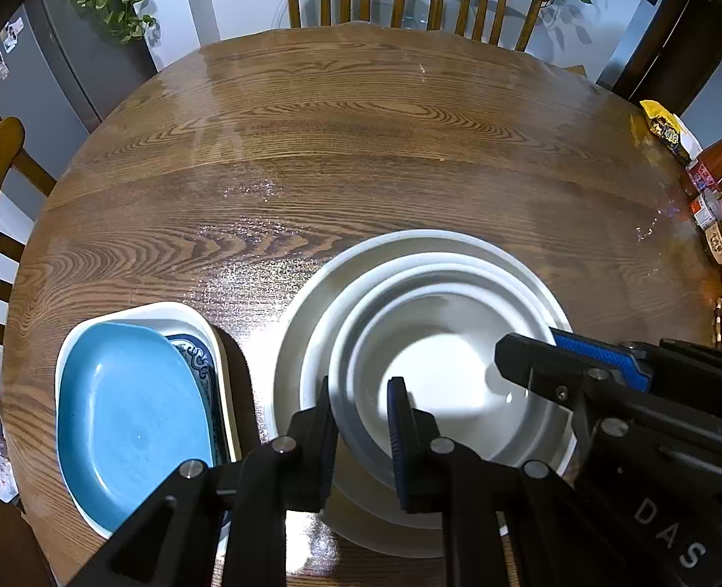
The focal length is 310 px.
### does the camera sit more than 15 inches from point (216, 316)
no

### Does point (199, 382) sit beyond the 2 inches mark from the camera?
yes

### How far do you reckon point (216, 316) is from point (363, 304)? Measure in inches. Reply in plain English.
Best guess: 4.2 inches.

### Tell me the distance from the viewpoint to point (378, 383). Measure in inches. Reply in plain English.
I'd estimate 5.0 inches.

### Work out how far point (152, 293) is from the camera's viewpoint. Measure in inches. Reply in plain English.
I'd say 6.9 inches.

